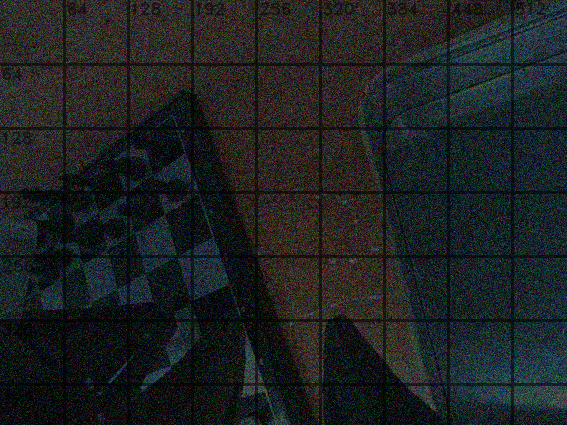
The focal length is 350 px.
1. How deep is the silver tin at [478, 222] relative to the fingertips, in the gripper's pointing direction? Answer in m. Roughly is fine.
0.08 m
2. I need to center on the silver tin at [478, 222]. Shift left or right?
right
